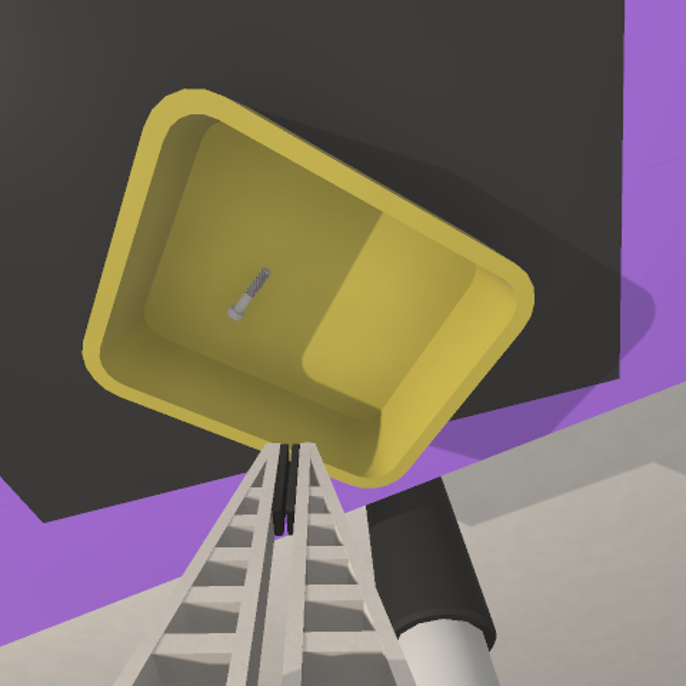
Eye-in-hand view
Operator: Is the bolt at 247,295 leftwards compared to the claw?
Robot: yes
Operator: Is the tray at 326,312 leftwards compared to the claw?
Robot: no
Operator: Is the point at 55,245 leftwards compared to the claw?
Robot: yes
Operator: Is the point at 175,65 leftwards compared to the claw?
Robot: yes
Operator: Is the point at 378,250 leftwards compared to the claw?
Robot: no
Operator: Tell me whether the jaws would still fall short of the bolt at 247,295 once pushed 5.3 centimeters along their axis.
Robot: yes
